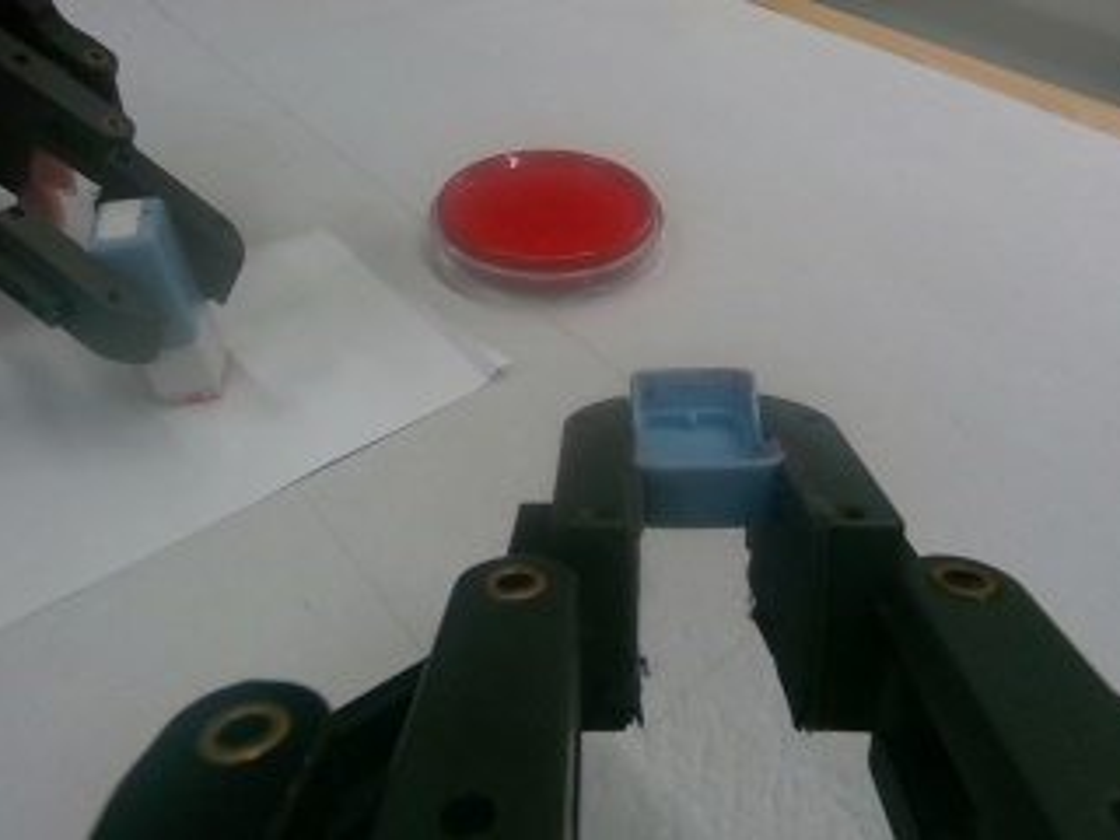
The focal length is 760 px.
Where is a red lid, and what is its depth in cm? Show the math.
Pixel: (547, 211)
Opposite edges: (435, 224), (659, 224)
Apparent size = 659 - 435 = 224 px
True size ≈ 7.5 cm
Distance from the camera = focal length × true size / apparent size = 760 × 7.5 / 224 = 25.4 cm
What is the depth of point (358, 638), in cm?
16.2
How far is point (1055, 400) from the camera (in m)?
0.226
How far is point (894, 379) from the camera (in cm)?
23.0
